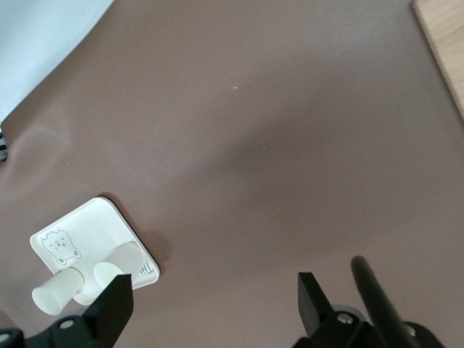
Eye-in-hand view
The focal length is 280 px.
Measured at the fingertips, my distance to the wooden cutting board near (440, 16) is 361 millimetres.
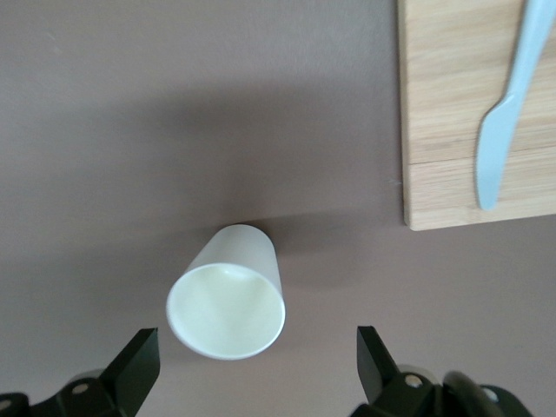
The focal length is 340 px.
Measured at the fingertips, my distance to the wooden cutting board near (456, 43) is 215 millimetres.
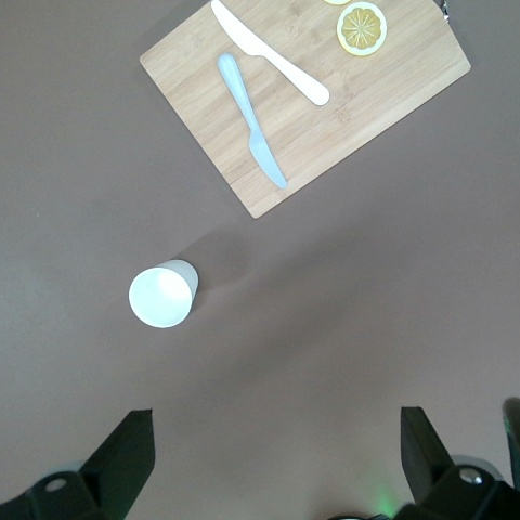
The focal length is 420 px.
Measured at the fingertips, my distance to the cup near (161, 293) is 386 millimetres.
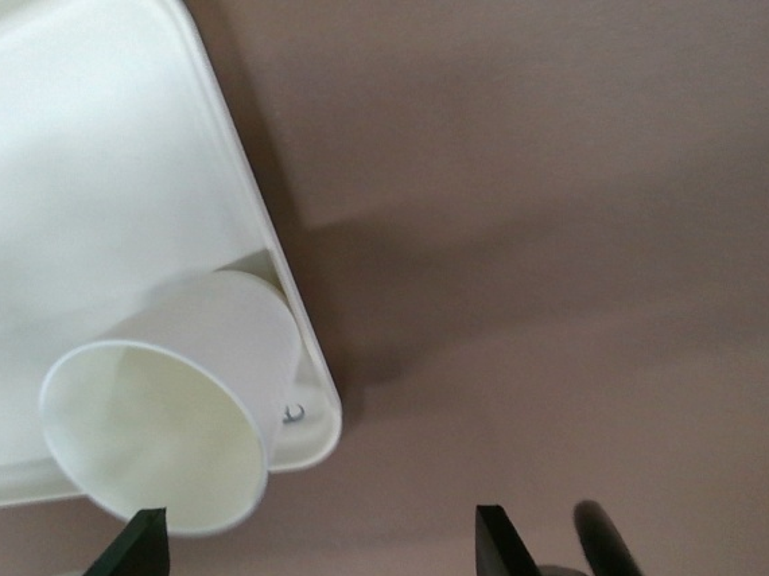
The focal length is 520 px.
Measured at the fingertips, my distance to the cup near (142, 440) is 67 millimetres.
